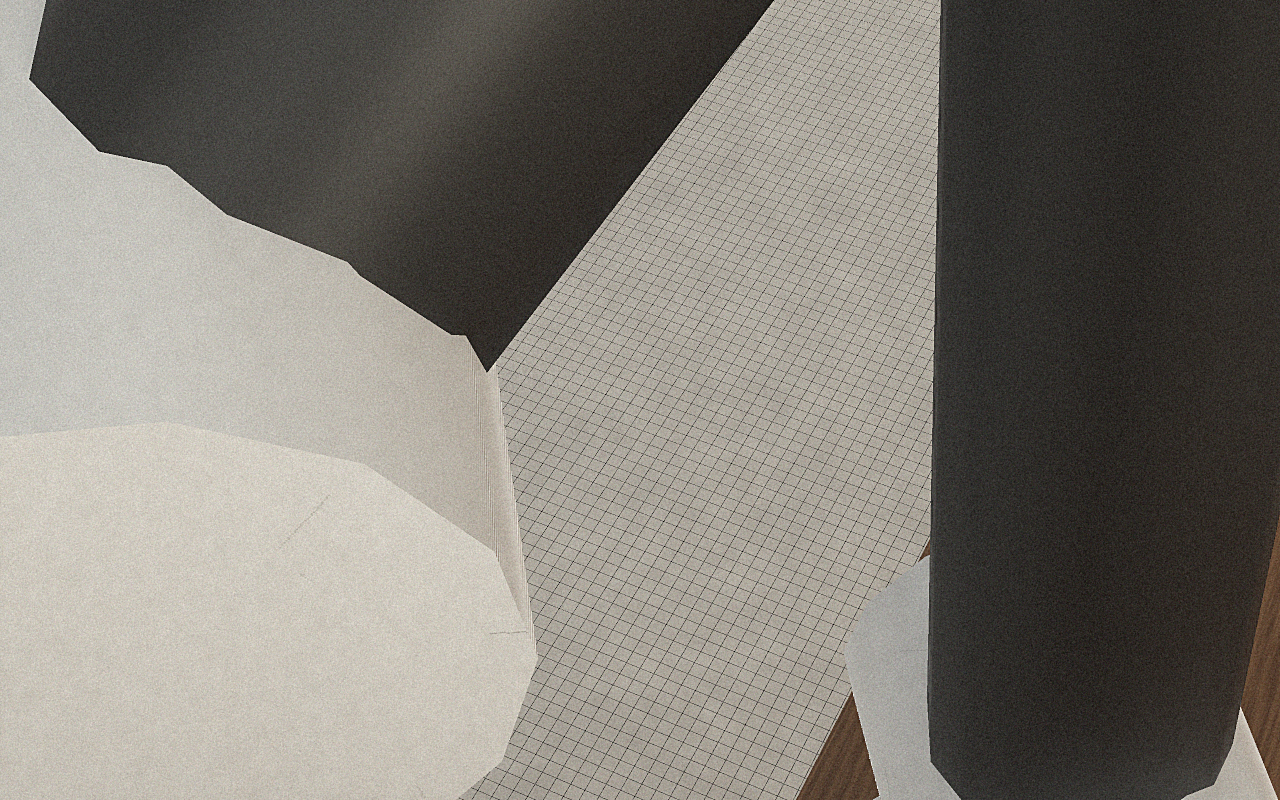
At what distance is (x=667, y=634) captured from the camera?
154.2 cm

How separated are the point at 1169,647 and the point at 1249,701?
0.284m

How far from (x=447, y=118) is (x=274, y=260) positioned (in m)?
0.026

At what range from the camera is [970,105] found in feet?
1.249

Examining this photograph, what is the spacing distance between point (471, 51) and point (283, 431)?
0.165ft

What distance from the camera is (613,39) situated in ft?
0.847

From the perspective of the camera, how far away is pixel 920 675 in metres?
0.562

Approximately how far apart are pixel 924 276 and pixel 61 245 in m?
1.577

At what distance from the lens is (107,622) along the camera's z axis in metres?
0.250

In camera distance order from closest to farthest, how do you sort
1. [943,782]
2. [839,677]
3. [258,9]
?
[258,9]
[943,782]
[839,677]

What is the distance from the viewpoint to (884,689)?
573 mm

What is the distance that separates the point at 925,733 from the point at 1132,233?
0.692 feet

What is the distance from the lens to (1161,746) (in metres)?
0.493

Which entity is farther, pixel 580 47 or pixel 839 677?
pixel 839 677

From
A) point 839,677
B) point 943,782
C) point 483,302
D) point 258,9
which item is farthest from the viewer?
point 839,677

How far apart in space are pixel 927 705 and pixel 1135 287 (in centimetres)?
19.7

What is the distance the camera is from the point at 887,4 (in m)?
2.038

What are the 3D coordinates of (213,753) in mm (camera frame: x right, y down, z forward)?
(-52, 43, 271)

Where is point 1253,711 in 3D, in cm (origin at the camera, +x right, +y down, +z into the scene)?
(20.2, 10.3, 72.7)

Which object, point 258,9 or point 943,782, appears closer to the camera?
point 258,9

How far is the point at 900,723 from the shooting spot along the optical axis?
0.562 metres

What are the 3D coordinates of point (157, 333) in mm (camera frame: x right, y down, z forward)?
(-52, -7, 236)

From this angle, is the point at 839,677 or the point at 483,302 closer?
the point at 483,302
